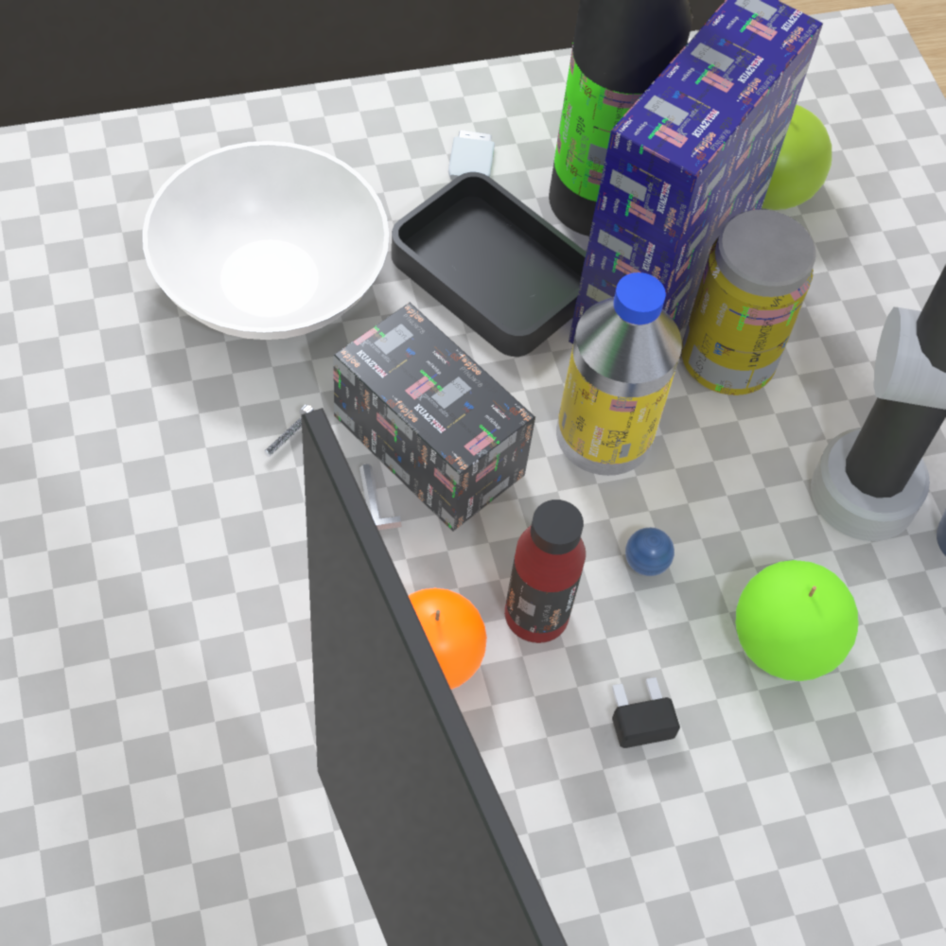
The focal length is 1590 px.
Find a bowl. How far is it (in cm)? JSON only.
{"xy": [266, 239], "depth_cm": 116.5}
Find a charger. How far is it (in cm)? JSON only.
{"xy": [644, 717], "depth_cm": 97.4}
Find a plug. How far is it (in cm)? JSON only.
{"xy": [471, 154], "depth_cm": 121.8}
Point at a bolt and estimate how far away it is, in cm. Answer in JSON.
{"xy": [288, 432], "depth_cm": 107.4}
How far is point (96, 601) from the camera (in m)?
1.010
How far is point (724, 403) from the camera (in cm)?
112.2
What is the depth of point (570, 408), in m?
1.047
